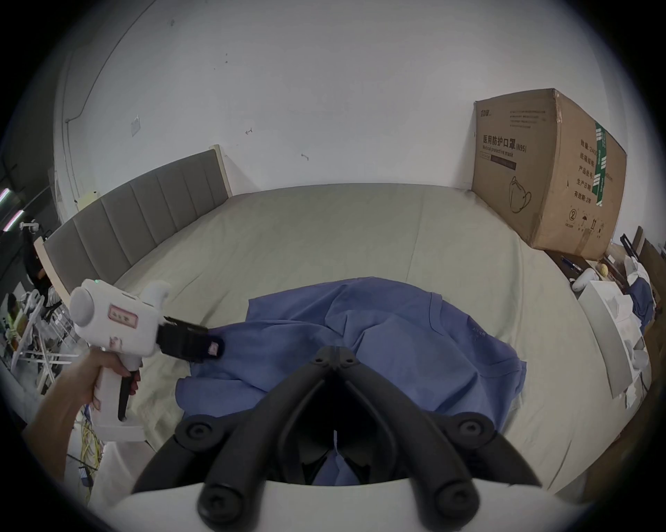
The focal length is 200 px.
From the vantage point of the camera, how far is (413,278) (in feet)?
1.16

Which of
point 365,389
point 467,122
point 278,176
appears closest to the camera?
point 365,389

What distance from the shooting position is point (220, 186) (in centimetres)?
108.6

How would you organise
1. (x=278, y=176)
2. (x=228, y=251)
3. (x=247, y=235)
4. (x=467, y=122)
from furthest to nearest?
(x=278, y=176) > (x=467, y=122) > (x=247, y=235) > (x=228, y=251)

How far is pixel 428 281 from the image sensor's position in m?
0.34

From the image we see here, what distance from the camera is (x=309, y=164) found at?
3.328 feet

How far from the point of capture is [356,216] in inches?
24.13

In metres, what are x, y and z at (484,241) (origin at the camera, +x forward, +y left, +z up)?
(0.432, -0.414, 0.067)

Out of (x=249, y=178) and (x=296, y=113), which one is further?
(x=249, y=178)

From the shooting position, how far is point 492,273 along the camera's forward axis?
13.14 inches

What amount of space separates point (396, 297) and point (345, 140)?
0.92 metres

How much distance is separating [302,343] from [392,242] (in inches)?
12.78

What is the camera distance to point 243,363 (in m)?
0.24

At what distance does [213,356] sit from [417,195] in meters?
0.87

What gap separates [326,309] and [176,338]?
22.7 cm

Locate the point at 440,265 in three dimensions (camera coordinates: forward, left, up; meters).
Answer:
(0.377, -0.226, 0.002)

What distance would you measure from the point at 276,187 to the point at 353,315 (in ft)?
3.60

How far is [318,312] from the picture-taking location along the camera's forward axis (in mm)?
308

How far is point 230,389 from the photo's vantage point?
20.1cm

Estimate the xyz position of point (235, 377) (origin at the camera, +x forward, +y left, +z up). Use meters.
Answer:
(0.221, 0.133, -0.152)

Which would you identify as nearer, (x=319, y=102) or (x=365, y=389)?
(x=365, y=389)

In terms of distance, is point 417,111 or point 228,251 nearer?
point 228,251

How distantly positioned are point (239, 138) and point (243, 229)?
792 mm
